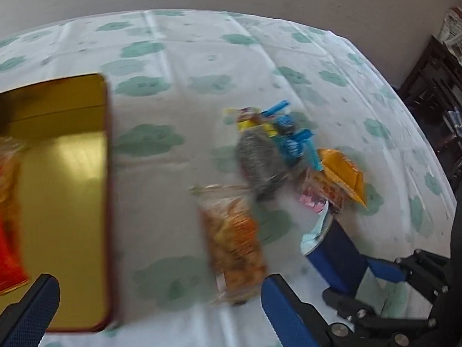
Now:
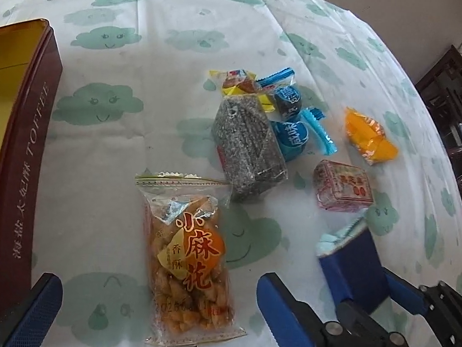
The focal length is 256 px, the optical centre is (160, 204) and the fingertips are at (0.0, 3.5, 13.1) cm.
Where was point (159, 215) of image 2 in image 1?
[210, 212]
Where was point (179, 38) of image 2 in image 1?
[198, 84]
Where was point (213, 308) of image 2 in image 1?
[254, 268]
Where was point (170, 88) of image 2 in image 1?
[200, 125]
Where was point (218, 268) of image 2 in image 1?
[255, 241]
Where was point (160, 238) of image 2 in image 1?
[214, 226]
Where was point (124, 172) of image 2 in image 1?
[180, 187]
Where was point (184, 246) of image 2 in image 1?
[231, 228]
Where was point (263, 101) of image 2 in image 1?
[268, 129]
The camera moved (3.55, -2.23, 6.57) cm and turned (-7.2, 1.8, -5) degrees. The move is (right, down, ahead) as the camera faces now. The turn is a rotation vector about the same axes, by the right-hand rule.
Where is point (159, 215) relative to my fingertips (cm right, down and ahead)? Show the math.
Same point in image 1: (210, 212)
Lens distortion: small
Without the rotation = (210, 212) rotated by (7.2, -1.8, 5) degrees = (202, 184)
Shift in x = 202 - 159 = 43 px
Pixels from centre = 202 - 160 = 42 px
Depth = (focal length × move right - pixels from centre × move ahead) / shift = (256 × 3.55 - 42 × 6.57) / 43 = (908.8 - 275.94) / 43 = 632.86 / 43 = 14.7 cm
Right of the camera = (x - centre x) × depth / focal length = (159 - 160) × 14.7 / 256 = -0.1 cm
Down from the camera = (y - centre y) × depth / focal length = (215 - 204) × 14.7 / 256 = 0.6 cm
From the fingertips = (right, down, depth) - fingertips = (-0.1, 0.6, 14.7) - (0.0, 3.5, 13.1) = (-0.1, -2.9, 1.6) cm
Between the fingers? no
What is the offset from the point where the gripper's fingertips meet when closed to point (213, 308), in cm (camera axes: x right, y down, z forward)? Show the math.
Same point in image 1: (254, 268)
Lens distortion: small
Without the rotation = (254, 268) rotated by (7.2, -1.8, 5) degrees = (238, 241)
Shift in y = 241 - 308 = -67 px
Pixels from centre = 241 - 204 = 37 px
Depth = (focal length × move down - pixels from centre × move ahead) / shift = (256 × (-2.23) - 37 × 6.57) / (-67) = (-570.88 - 243.09) / (-67) = -813.97 / (-67) = 12.1 cm
Right of the camera ≈ 2.7 cm
Down from the camera ≈ 5.3 cm
From the fingertips = (right, down, depth) - fingertips = (2.7, 5.3, 12.1) - (0.0, 3.5, 13.1) = (2.7, 1.8, -1.0) cm
Between the fingers? maybe
